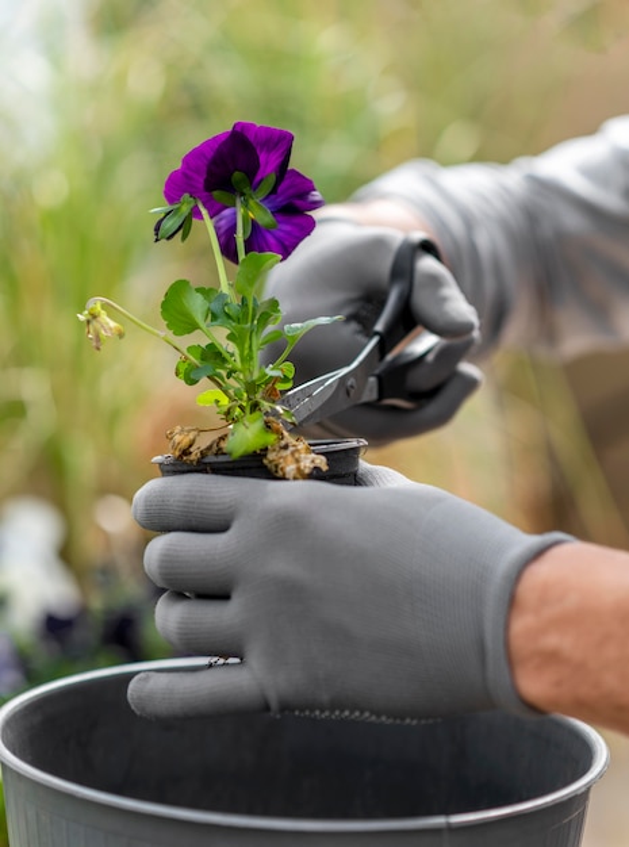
the gray gardening glove @ (332,596) width:
0.094 m
3D distance between the pruning shears @ (375,353) and the purple pansy flower @ (253,186):
0.201 m
the gray gardening glove @ (332,596) depth estimate:
0.681 m
